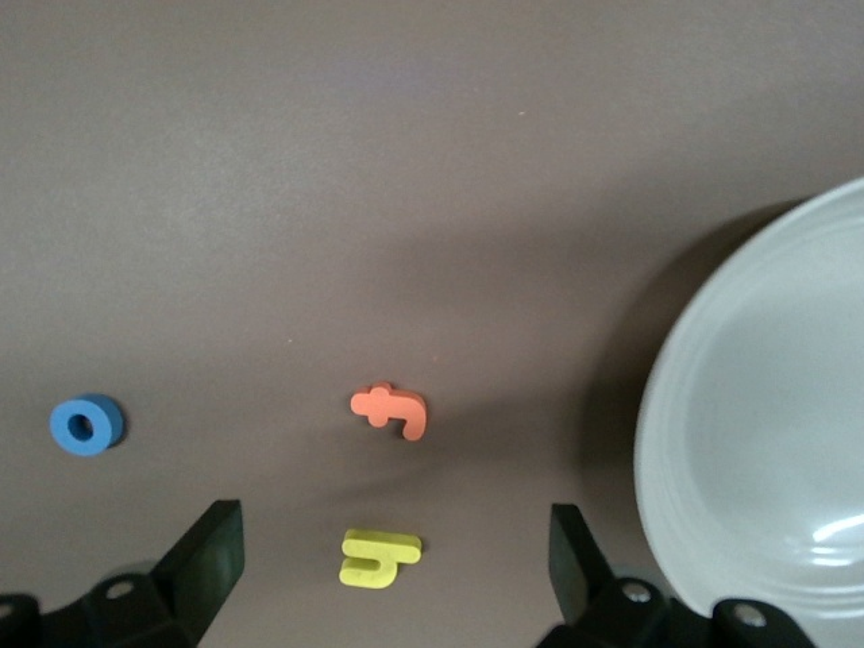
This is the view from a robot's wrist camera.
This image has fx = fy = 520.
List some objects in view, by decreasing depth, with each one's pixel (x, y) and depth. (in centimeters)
- blue foam ring: [84, 424]; 21.5 cm
- white bowl: [749, 454]; 21.2 cm
- orange foam letter: [381, 402]; 20.5 cm

